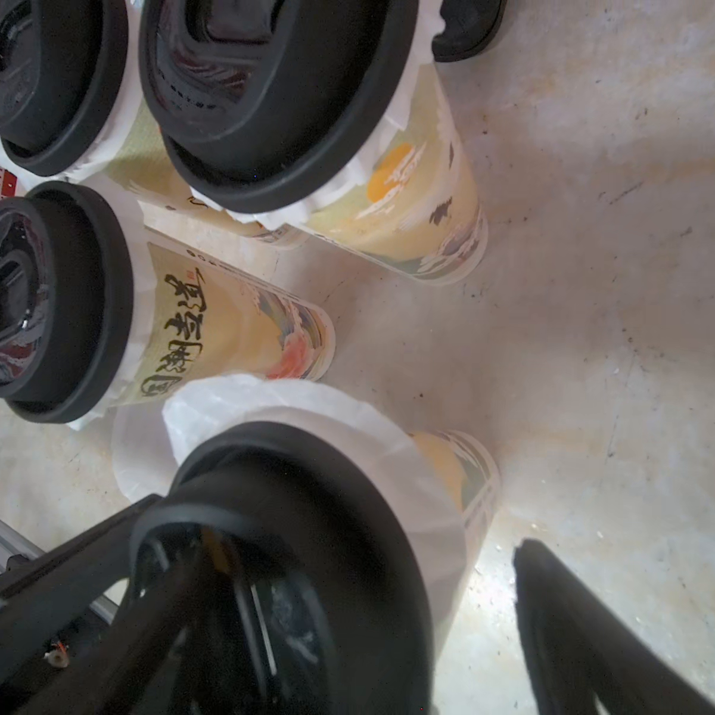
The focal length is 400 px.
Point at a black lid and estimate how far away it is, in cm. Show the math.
Location: (40, 299)
Endpoints: (0, 397), (98, 195)
Size in pixels = sqrt((98 - 0)^2 + (397 - 195)^2) = 225 px
True size: about 7.6 cm
Distance from the camera = focal length * true size / size in pixels = 400 * 7.6 / 225 = 13.5 cm
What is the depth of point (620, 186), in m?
0.216
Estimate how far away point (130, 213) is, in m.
0.158
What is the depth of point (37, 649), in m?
0.107
